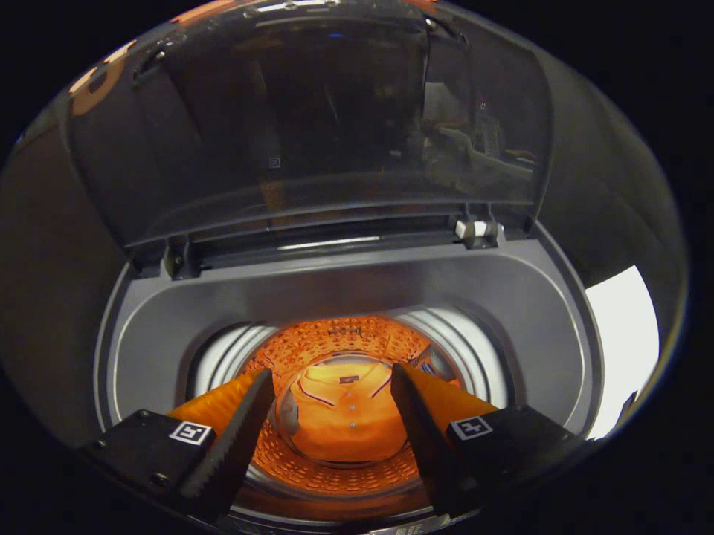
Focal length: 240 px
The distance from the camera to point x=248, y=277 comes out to 140 millimeters.
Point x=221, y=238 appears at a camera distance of 150 millimeters.
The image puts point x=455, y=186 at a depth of 148 millimeters.
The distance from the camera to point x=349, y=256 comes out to 149 millimeters.
